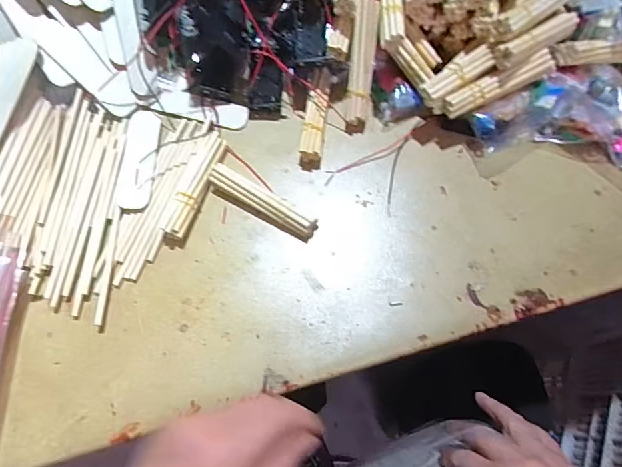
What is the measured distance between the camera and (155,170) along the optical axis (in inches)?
14.82

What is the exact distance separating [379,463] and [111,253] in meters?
0.37

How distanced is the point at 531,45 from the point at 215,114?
0.940ft

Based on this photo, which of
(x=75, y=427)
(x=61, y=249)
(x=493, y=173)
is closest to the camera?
(x=75, y=427)

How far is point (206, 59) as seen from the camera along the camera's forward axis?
402 millimetres

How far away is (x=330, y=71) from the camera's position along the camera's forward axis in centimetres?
39.7

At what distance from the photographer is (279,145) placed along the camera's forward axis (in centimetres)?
39.2

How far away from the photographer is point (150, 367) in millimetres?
314

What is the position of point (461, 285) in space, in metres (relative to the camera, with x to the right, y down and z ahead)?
(0.124, 0.042, 0.338)

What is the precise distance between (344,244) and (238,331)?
113mm

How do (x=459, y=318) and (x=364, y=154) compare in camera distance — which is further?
(x=364, y=154)

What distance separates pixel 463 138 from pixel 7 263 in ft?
1.32

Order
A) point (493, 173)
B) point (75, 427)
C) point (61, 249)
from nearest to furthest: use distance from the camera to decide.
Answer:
1. point (75, 427)
2. point (61, 249)
3. point (493, 173)

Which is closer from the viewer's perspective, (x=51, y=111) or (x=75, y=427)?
(x=75, y=427)

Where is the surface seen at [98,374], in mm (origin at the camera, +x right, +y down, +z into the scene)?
(-162, 107, 313)

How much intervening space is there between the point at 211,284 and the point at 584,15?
0.43 meters

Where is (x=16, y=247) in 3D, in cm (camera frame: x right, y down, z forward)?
(-23.4, 1.1, 32.7)

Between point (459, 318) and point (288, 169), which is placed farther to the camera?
point (288, 169)

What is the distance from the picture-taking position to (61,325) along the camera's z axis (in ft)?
1.08

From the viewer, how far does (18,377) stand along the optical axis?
0.32m

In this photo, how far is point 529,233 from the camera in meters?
0.35

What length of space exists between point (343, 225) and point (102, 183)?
0.22 meters

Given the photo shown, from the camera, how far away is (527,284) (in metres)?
0.33
